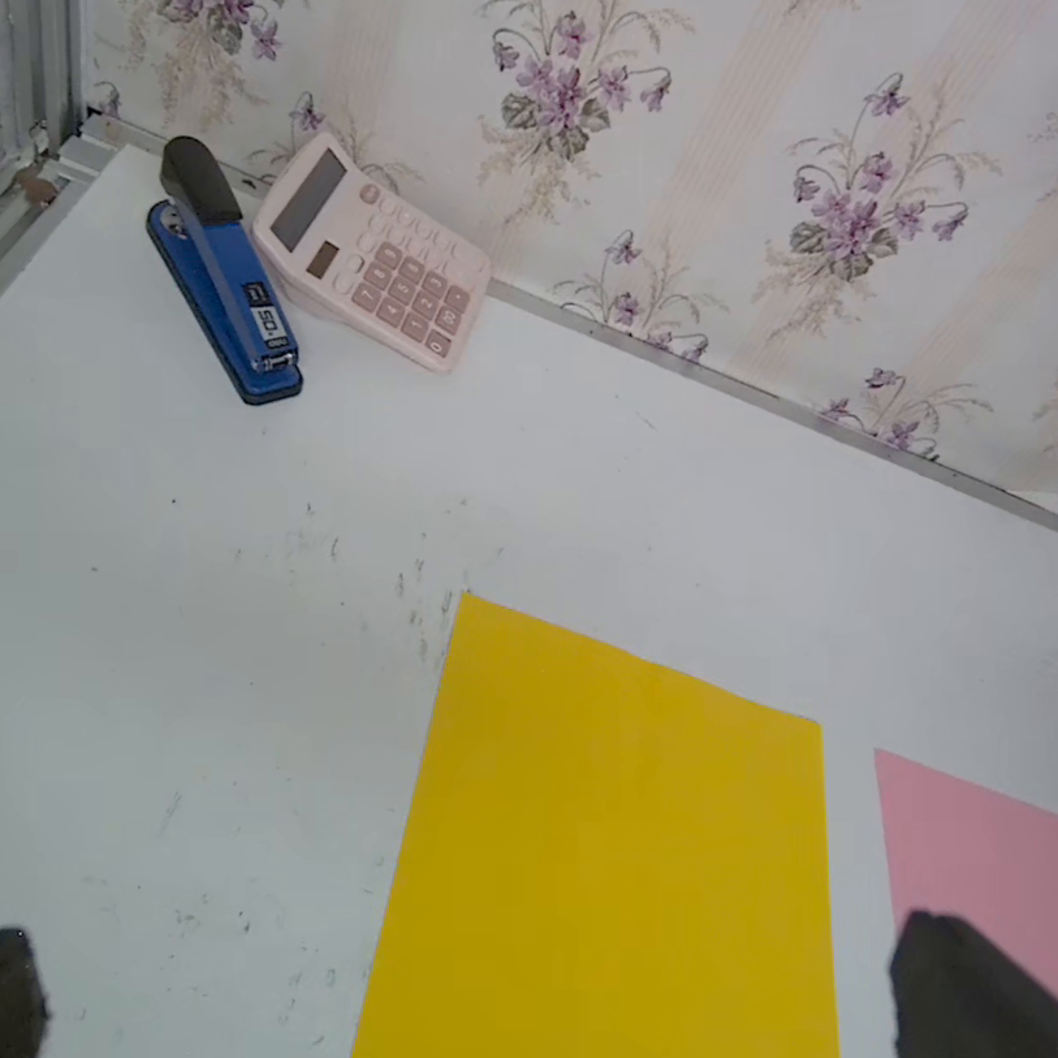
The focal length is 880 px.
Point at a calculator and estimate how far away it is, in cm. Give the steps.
Location: (353, 247)
Edge pixels: (274, 186), (467, 335)
Span in pixels = √((467 − 274)² + (335 − 186)²) = 244 px
Actual span ≈ 14.6 cm
Depth = focal length × actual span ÷ span in pixels = 880 × 14.6 ÷ 244 = 52.7 cm
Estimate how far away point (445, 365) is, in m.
0.546
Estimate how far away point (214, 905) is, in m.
0.344
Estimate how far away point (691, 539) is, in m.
0.535
